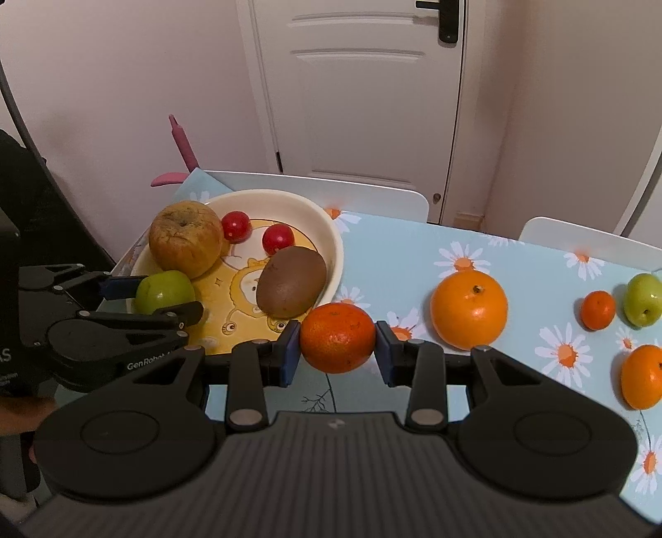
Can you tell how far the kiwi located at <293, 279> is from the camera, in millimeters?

Depth: 228 mm.

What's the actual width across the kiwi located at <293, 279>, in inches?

That'd be about 1.9 in.

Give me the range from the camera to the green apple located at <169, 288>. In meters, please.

0.211 m, roughly.

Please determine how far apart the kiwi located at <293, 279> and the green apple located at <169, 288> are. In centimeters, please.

approx 9.7 cm

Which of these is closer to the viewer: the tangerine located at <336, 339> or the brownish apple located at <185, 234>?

The tangerine is closest.

